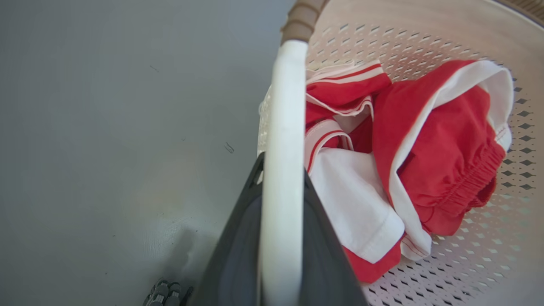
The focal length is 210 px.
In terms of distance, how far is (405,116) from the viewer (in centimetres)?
13.2
